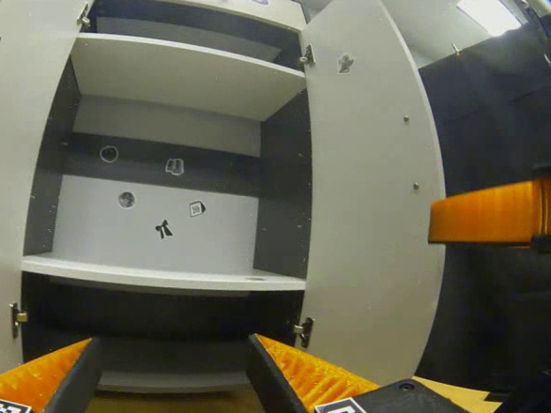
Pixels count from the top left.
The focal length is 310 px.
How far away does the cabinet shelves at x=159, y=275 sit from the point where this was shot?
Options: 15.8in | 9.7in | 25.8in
15.8in

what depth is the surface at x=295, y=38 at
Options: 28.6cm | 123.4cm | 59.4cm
59.4cm

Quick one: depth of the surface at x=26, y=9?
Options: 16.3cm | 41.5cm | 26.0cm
16.3cm

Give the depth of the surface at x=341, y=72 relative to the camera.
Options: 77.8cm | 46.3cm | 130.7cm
46.3cm

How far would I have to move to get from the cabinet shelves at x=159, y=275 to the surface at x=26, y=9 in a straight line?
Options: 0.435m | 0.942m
0.435m

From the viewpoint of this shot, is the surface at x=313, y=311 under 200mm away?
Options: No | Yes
No

